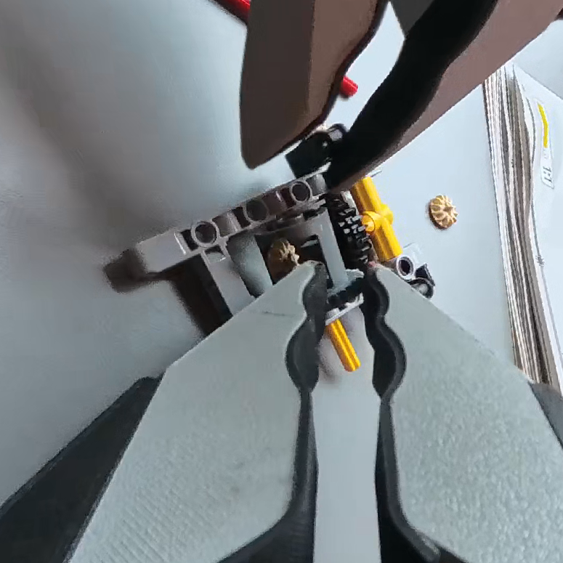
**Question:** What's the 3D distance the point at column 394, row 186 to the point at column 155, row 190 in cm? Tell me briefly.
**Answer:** They're about 9.1 cm apart.

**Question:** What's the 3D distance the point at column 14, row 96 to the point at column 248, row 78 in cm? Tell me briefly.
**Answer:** They're about 5.8 cm apart.

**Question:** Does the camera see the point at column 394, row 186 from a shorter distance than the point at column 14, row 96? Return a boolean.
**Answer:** false

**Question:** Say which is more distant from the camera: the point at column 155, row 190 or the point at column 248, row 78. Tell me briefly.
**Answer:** I think the point at column 155, row 190.

